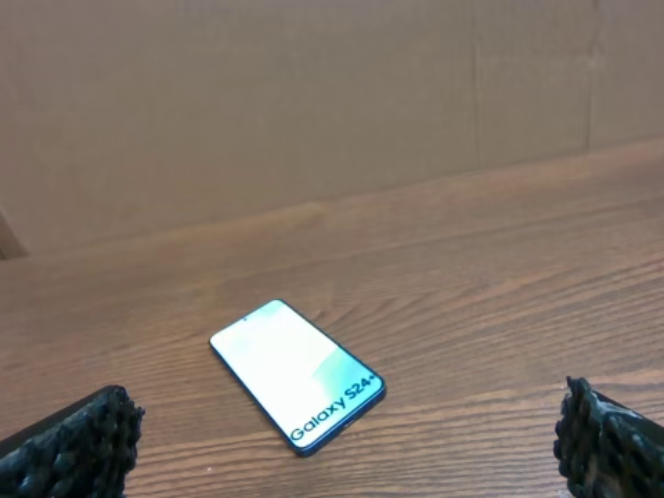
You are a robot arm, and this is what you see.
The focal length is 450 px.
whats the distance to the phone at (306, 381) from the gripper fingers 240mm
